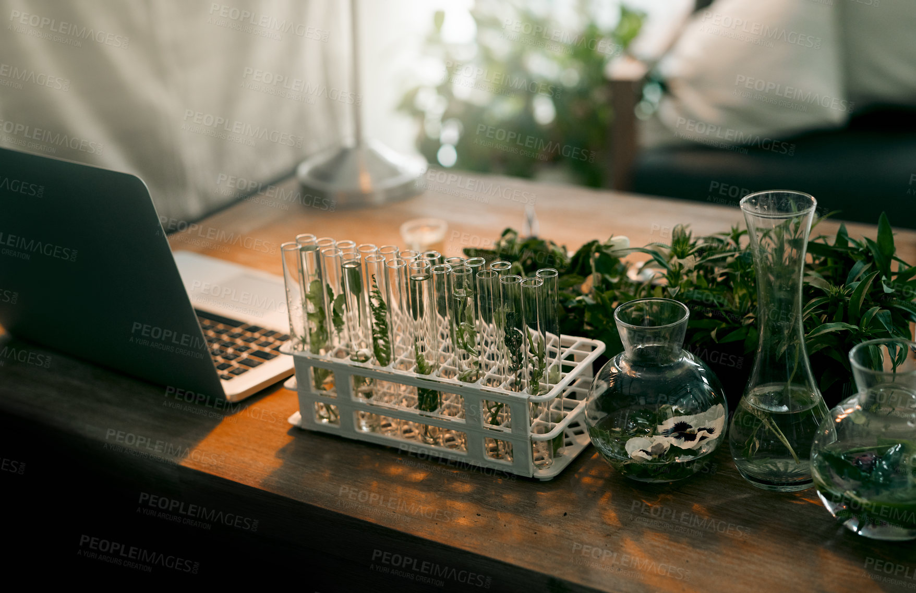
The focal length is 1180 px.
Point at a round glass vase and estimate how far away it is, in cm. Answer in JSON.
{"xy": [655, 398], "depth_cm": 88.9}
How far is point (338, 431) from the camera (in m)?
1.008
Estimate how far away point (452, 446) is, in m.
0.981
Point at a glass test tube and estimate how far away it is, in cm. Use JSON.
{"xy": [536, 367], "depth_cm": 91.9}
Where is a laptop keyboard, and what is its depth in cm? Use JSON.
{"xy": [238, 343], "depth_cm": 118.8}
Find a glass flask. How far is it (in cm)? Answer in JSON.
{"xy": [780, 352], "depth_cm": 89.0}
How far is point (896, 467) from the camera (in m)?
0.812
